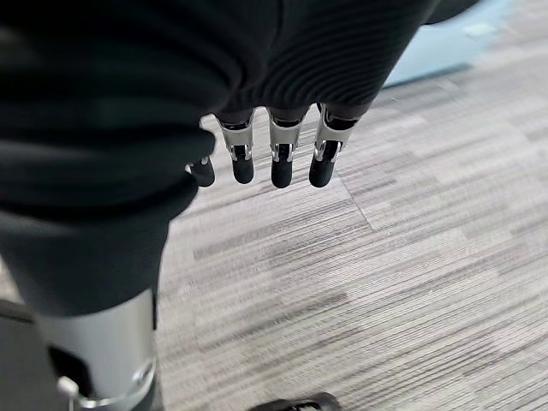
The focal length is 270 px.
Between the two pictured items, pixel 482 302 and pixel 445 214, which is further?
pixel 445 214

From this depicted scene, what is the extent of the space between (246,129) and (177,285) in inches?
20.95

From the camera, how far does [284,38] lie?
0.067 meters

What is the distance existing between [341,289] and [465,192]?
38.9cm

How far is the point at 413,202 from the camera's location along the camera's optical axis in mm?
643

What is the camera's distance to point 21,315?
0.274m

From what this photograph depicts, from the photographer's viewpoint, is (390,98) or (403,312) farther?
(390,98)

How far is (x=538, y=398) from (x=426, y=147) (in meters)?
0.564

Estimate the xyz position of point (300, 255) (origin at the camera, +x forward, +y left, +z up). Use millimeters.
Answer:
(609, -88, -82)

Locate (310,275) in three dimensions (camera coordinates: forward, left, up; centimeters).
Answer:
(58.5, -10.7, -12.1)

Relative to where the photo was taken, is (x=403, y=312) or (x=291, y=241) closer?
(x=403, y=312)

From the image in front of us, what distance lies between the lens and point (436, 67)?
31.87 inches

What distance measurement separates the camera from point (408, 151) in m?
0.716

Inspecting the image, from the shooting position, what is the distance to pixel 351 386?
0.480 meters

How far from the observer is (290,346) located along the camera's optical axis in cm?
52.1

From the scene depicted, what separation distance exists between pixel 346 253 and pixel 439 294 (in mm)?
191

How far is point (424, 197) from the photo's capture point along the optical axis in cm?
64.7

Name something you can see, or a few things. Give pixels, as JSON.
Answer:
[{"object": "striped floor", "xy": [386, 256]}]
